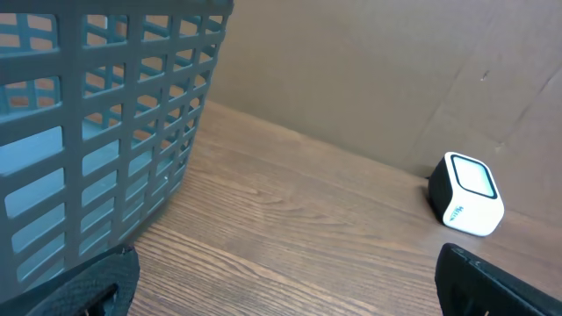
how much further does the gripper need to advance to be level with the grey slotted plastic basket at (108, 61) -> About 69 millimeters.
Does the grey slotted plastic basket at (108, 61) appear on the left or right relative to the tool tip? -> Left.
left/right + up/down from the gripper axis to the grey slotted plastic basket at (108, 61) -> Left 81 millimeters, up 55 millimeters.
